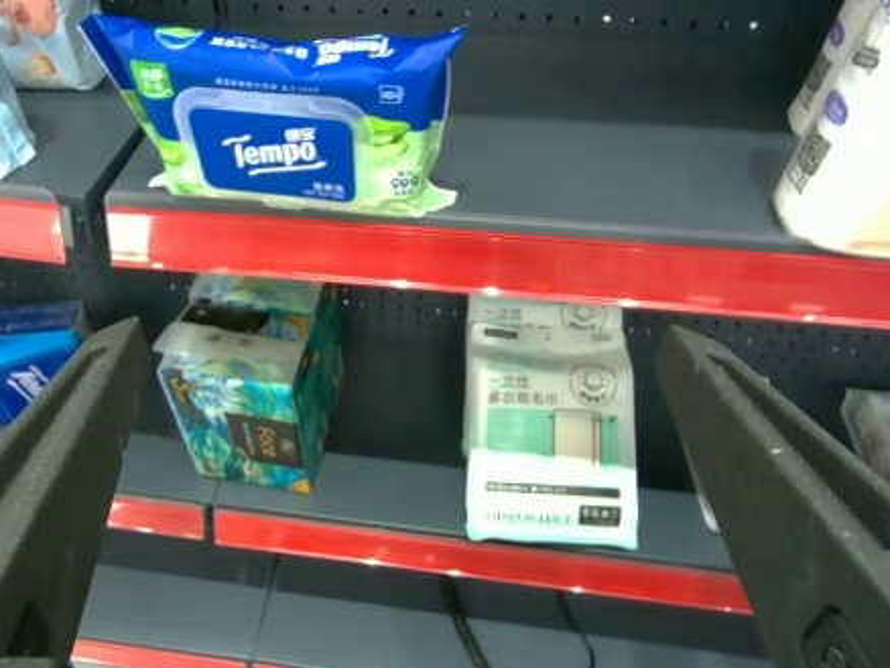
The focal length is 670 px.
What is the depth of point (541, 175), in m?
0.434
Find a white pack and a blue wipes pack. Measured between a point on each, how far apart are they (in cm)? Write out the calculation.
White pack: pixel (551, 417), depth ~ 67.5 cm
Blue wipes pack: pixel (287, 112), depth ~ 34.9 cm
Gap across the image ~ 29.2 cm
Depth gap = 67.5 - 34.9 = 32.6 cm
Straight-line distance = sqrt(gap across the image**2 + depth gap**2) = sqrt(29.2**2 + 32.6**2) = 43.8 cm
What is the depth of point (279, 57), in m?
0.337
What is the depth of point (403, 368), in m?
0.801
